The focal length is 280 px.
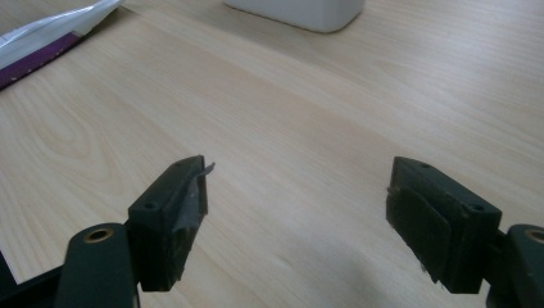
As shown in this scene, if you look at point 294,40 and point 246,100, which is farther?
point 294,40

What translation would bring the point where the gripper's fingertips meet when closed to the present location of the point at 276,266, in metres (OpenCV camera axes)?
(-0.006, 0.049, 0.024)

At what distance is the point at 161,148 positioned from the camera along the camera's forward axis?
7.39 inches

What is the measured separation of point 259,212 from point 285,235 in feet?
0.06

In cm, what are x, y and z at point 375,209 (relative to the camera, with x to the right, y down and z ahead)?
(5.5, 3.0, 14.8)

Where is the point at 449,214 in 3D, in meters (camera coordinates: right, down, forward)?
(0.045, 0.015, 0.070)

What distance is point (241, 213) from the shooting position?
6.08 inches

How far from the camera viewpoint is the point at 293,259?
0.452 ft

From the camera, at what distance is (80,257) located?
0.186 ft

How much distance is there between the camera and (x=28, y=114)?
0.22 meters

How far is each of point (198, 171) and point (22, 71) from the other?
263mm

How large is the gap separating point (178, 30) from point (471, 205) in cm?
28.5

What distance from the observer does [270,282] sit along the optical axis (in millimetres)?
132

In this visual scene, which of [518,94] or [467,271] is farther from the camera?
[518,94]

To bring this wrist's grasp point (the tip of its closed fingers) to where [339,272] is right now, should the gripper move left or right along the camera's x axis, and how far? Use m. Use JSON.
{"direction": "right", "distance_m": 0.023}

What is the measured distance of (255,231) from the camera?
0.15 metres

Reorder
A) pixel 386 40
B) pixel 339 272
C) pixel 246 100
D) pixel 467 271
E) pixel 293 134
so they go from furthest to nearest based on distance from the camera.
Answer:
pixel 386 40
pixel 246 100
pixel 293 134
pixel 339 272
pixel 467 271

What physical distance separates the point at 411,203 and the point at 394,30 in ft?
0.68

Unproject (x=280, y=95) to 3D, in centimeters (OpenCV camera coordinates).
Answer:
(0.7, -4.3, 20.6)

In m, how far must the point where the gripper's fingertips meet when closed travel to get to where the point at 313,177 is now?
0.05

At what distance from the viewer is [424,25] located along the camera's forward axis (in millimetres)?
238

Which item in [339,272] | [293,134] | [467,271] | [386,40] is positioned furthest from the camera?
[386,40]

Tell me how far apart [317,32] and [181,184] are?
0.709 feet

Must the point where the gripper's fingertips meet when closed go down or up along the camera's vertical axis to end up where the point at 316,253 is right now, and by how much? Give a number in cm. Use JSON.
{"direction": "down", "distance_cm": 4.3}

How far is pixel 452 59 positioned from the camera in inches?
8.27

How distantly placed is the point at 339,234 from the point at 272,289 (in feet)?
0.14

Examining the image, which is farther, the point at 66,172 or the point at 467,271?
the point at 66,172
